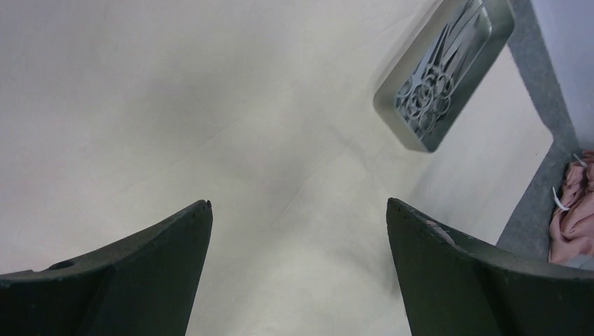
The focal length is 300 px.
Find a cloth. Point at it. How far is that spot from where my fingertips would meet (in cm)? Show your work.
Where the fingertips would meet: pixel (297, 206), depth ≈ 14.9 cm
Cloth: pixel (572, 223), depth ≈ 55.6 cm
Ahead = object depth − fingertip depth = 55.6 − 14.9 = 40.7 cm
Right of the fingertips ≈ 50.4 cm
Down from the fingertips ≈ 8.3 cm
Distance = √(ahead² + right² + down²) = √(40.7² + 50.4² + 8.3²) = 65.3 cm
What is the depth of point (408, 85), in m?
0.315
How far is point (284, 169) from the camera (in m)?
0.270
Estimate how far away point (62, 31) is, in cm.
18.2
